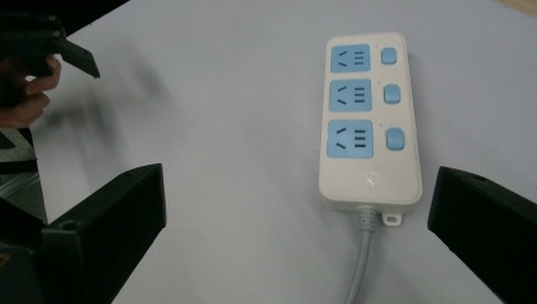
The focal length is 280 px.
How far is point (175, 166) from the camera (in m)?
0.275
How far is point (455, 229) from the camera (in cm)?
8.3
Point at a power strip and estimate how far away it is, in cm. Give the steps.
Location: (370, 175)
Opposite edges: (322, 129), (414, 129)
Apparent span = 414 - 322 = 92 px
Physical span ≈ 6.8 cm
Distance = focal length · physical span / apparent span = 280 · 6.8 / 92 = 20.7 cm
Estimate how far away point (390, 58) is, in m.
0.237
